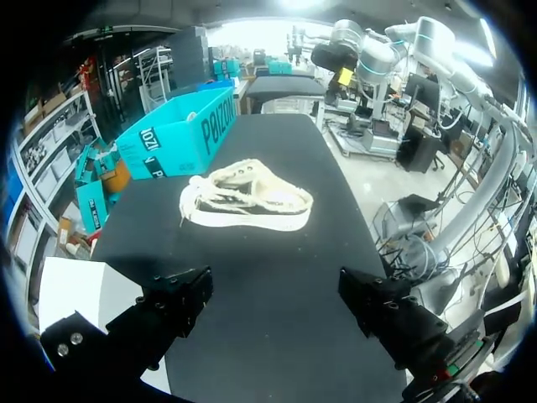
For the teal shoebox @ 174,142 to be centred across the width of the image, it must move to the right.
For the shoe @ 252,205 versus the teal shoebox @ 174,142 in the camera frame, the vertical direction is down.
